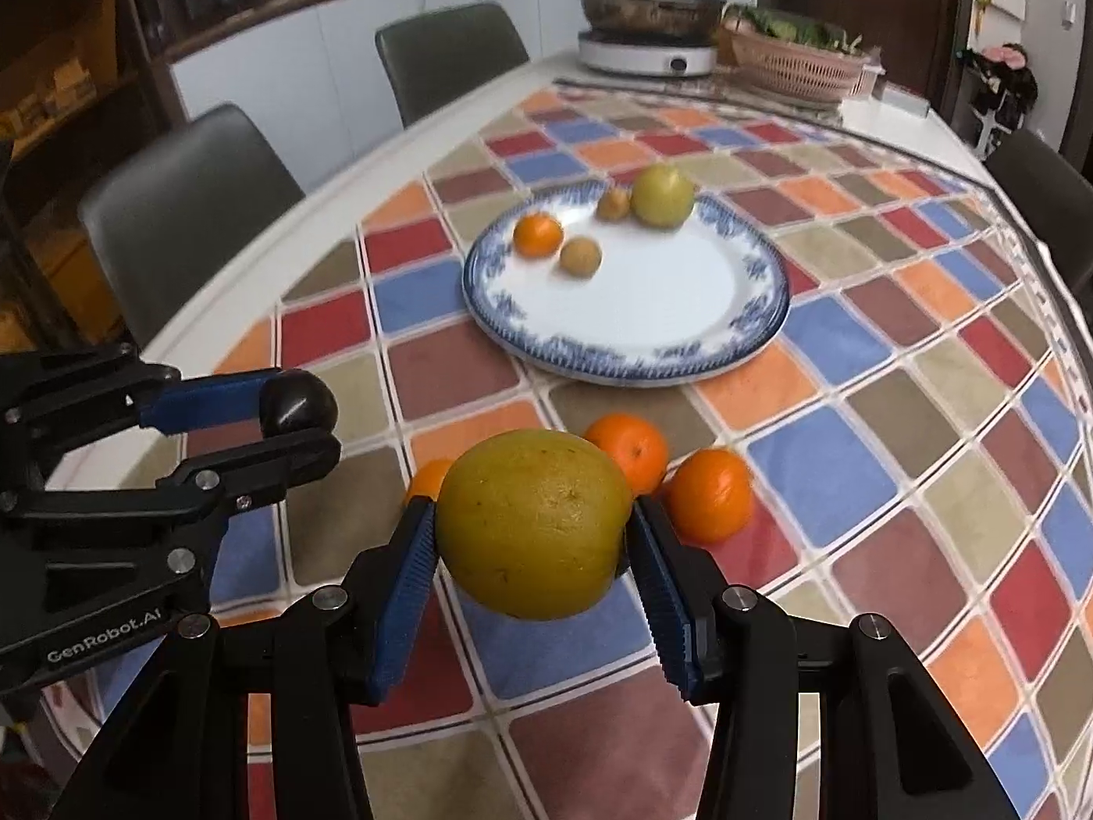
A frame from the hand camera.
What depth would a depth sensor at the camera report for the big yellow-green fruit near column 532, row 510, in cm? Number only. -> 10.6
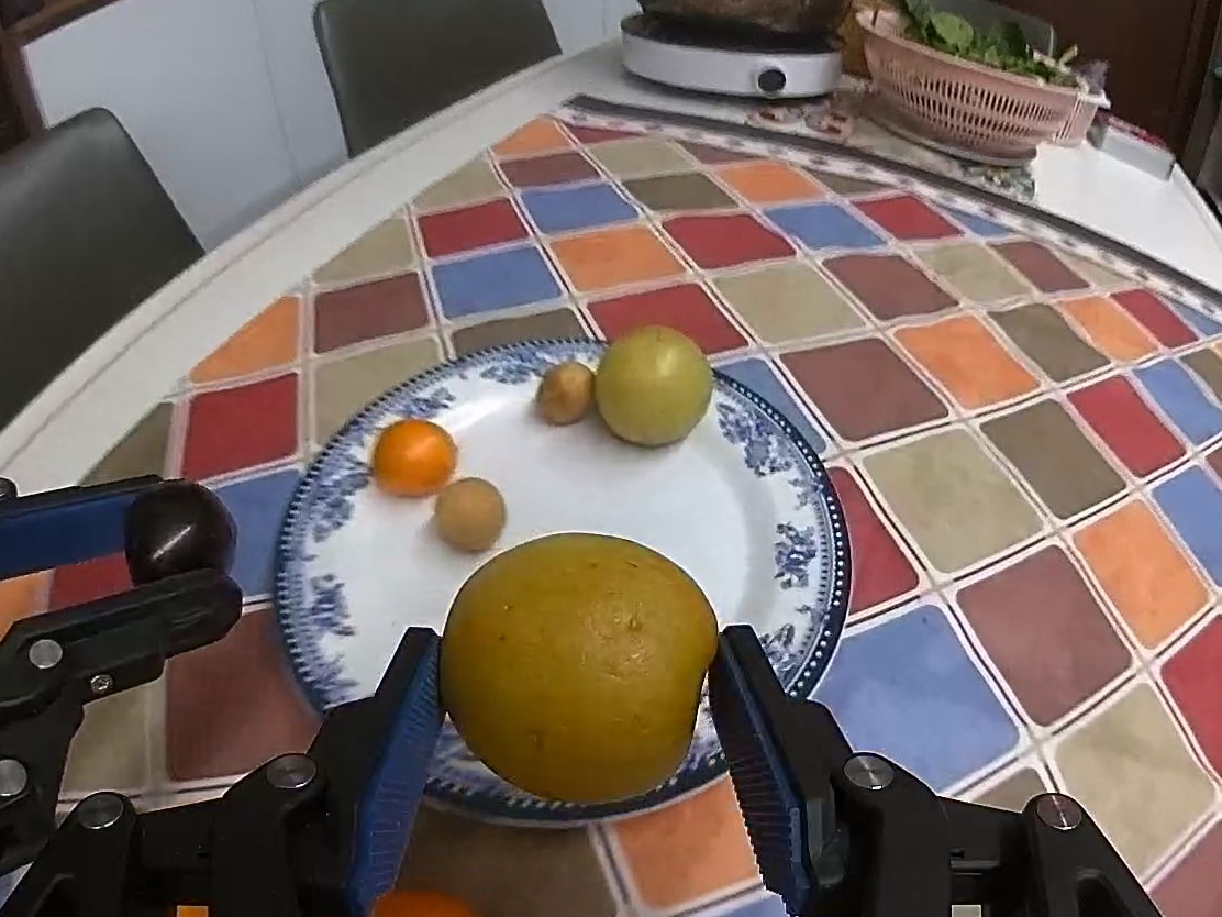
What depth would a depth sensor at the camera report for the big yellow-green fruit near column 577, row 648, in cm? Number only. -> 10.7
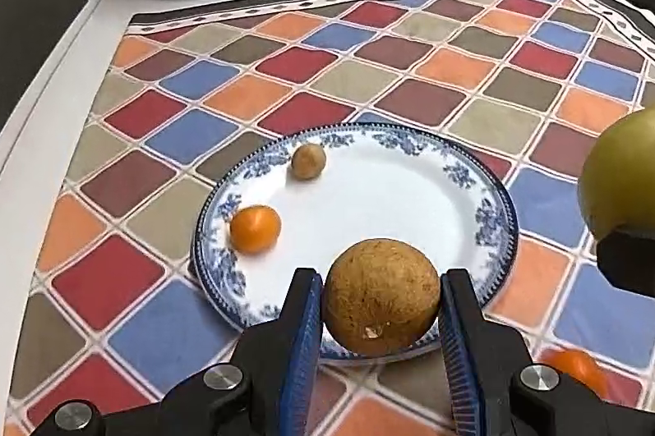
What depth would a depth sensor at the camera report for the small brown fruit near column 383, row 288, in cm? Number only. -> 10.4
